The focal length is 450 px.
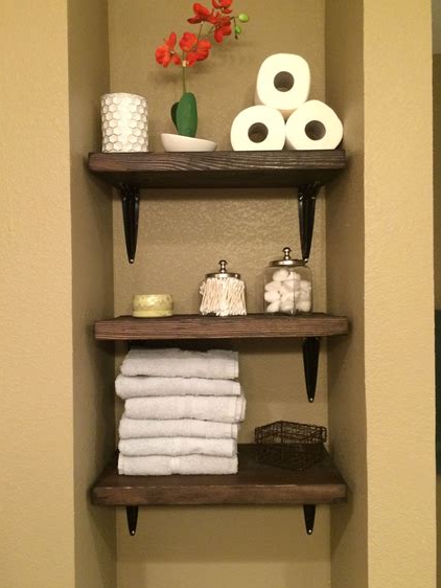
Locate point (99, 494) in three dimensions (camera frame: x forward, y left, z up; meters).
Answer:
(0.97, 0.26, -0.43)

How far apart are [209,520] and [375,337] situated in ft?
2.32

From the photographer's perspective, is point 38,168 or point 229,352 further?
point 229,352

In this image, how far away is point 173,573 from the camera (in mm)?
1243

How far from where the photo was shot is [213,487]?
3.24 feet

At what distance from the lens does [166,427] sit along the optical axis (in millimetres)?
1040

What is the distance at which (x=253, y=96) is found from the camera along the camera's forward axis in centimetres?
121

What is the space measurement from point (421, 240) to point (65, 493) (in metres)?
0.87

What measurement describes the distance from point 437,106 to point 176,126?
0.97m

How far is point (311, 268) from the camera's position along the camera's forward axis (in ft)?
4.03

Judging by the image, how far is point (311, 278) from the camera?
1.17 meters

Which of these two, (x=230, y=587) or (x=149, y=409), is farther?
(x=230, y=587)

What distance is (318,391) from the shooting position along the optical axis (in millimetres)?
1237

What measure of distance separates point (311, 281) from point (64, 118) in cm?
69

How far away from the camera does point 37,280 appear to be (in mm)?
898

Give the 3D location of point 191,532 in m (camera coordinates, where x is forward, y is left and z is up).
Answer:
(1.25, 0.08, -0.64)

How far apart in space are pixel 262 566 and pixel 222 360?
615mm

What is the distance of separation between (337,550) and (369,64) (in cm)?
114

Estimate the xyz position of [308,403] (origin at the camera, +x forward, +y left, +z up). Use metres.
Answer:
(1.23, -0.24, -0.29)

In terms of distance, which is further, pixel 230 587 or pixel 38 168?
pixel 230 587

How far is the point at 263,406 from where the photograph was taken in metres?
1.24
